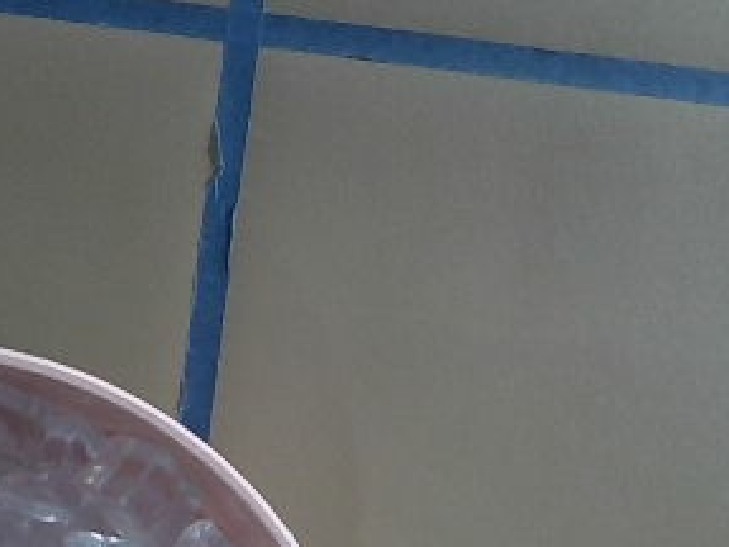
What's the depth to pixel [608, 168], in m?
about 0.364 m
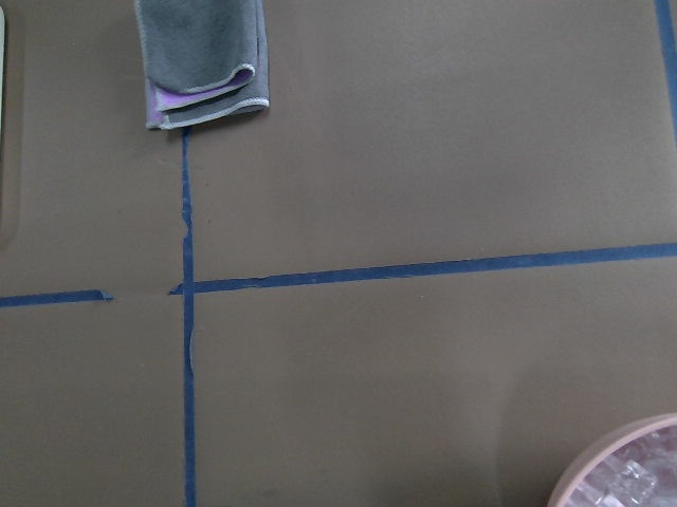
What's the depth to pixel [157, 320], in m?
about 0.434 m
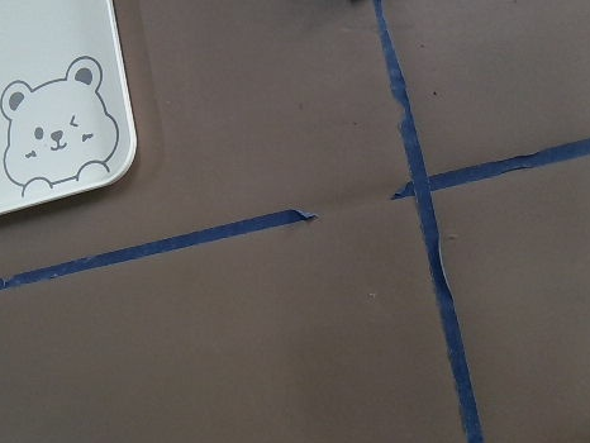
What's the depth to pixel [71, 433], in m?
about 0.455 m
